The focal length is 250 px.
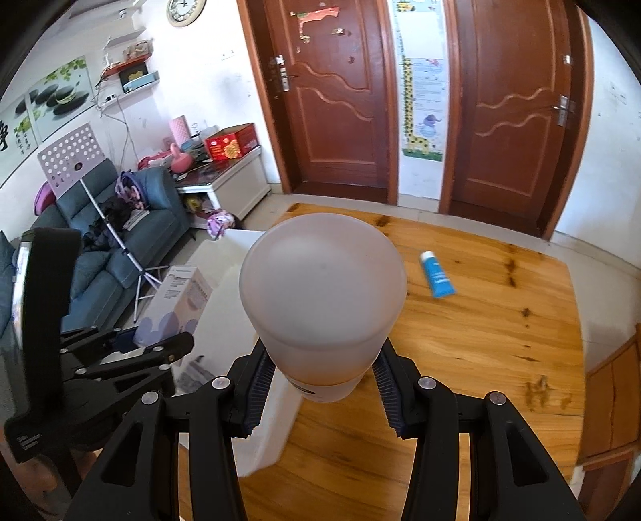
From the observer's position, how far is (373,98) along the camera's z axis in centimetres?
126.7

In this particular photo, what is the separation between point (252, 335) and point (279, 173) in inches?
66.12

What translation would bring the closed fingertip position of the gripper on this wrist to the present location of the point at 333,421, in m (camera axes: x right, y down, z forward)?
(0.010, 0.140, 0.127)

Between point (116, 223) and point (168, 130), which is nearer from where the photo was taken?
point (116, 223)

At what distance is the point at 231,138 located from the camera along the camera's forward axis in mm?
1403

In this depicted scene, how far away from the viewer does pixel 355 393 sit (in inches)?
10.85

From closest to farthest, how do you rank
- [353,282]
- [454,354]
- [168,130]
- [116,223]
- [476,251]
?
1. [353,282]
2. [454,354]
3. [476,251]
4. [116,223]
5. [168,130]

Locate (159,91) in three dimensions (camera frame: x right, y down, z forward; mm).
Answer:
(-1538, -1693, 1422)

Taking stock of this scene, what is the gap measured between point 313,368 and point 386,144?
5.712 feet

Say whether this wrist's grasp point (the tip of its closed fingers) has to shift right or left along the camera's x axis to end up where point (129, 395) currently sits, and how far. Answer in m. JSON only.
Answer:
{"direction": "left", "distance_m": 0.100}

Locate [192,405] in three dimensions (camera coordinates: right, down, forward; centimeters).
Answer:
(-4.1, 4.1, 6.1)

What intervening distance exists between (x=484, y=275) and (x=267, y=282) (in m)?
0.408

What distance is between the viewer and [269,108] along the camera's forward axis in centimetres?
137.0

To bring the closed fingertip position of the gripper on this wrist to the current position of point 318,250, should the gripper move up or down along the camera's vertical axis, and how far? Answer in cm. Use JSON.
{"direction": "up", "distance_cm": 4.3}

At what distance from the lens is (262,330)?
2.42 inches

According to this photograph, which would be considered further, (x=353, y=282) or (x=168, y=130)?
(x=168, y=130)

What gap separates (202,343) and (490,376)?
0.428 metres

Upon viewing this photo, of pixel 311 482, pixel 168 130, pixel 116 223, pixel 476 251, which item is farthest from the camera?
pixel 168 130

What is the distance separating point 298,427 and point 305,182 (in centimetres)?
199.2

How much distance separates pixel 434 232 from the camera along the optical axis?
439 mm

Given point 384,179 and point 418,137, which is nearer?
point 418,137

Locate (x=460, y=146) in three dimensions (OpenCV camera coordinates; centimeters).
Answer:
(87.3, -81.7, 125.8)

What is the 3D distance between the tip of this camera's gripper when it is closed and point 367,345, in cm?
7.0

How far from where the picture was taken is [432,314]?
1.080 ft

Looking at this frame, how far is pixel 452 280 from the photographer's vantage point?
0.360m

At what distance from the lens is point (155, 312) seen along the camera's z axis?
0.553 ft

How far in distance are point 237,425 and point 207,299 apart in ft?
0.571
